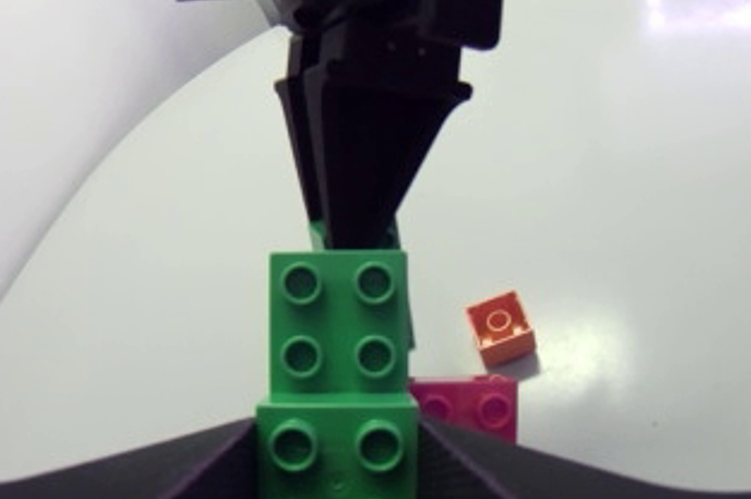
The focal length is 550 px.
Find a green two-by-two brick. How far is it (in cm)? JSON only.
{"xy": [339, 409], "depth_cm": 10.4}
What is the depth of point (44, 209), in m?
0.720
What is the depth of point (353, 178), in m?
0.176
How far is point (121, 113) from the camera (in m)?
0.846
